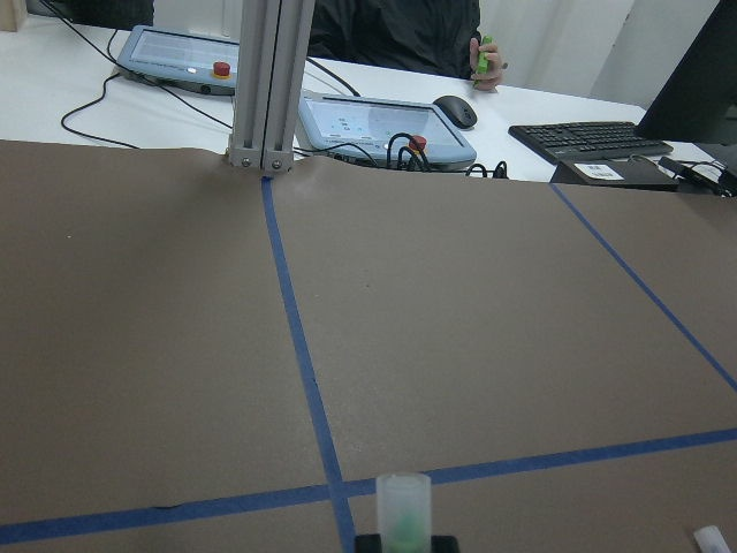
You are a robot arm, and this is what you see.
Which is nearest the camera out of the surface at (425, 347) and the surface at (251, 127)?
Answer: the surface at (425, 347)
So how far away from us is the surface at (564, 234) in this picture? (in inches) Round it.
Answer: 25 inches
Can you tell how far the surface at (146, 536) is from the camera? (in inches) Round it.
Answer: 11 inches
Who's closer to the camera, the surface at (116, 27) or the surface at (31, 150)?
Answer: the surface at (31, 150)
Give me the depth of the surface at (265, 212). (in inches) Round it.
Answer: 21 inches
